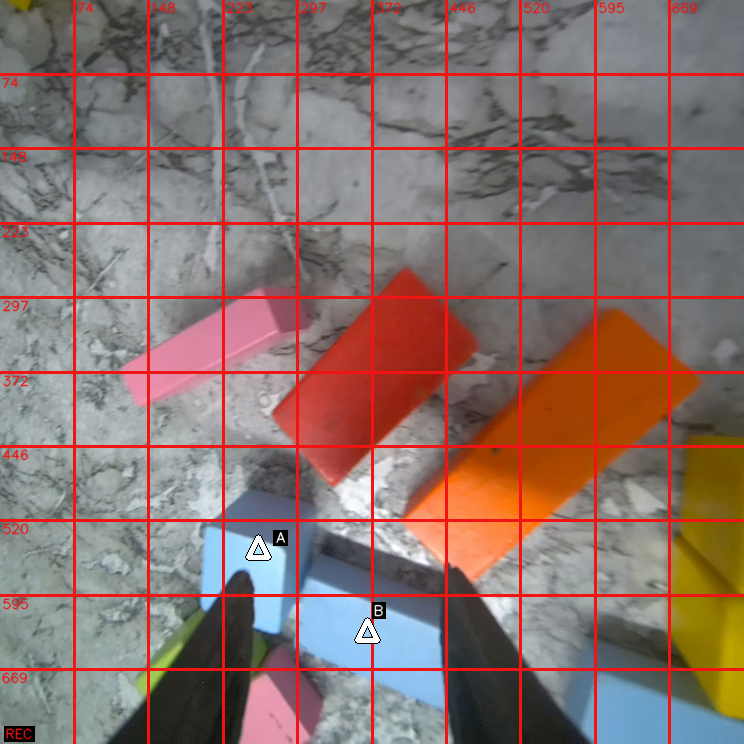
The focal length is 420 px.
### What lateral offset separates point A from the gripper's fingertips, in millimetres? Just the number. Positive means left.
31

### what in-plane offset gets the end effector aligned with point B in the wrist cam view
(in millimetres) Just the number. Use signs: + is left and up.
-6, -57

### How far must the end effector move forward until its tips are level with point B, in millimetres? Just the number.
29

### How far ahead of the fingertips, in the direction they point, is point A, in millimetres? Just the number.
36

